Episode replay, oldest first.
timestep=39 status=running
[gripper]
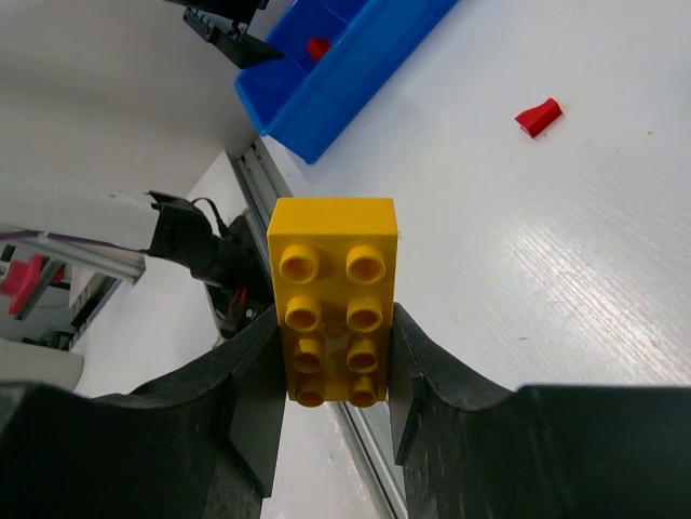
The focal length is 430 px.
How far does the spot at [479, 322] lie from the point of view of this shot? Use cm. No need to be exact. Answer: 34
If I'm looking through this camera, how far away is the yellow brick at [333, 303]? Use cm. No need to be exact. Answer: 11
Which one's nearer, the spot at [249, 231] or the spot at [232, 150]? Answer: spot at [249, 231]
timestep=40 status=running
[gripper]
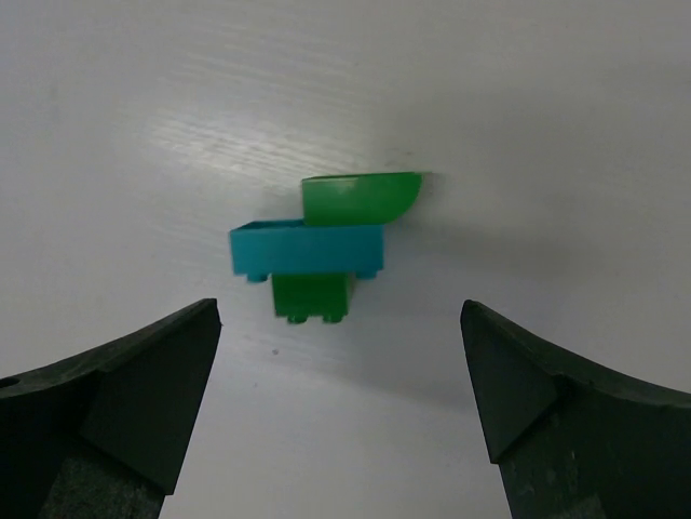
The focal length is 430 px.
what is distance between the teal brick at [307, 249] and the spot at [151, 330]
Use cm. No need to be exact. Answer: 7
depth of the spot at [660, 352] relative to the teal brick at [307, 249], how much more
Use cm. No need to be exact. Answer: 3
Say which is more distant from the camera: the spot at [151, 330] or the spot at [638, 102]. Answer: spot at [638, 102]
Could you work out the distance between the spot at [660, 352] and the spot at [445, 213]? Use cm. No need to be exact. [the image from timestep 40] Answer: 12
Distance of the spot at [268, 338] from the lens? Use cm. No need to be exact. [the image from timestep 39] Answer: 11
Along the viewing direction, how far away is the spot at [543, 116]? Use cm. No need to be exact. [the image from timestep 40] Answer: 18
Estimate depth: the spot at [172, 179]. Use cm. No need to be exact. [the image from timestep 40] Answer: 20
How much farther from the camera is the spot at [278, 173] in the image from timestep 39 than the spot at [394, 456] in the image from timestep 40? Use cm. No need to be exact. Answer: 43
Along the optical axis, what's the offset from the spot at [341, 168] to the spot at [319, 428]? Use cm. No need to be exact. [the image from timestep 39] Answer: -13
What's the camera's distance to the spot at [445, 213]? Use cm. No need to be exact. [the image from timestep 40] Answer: 20
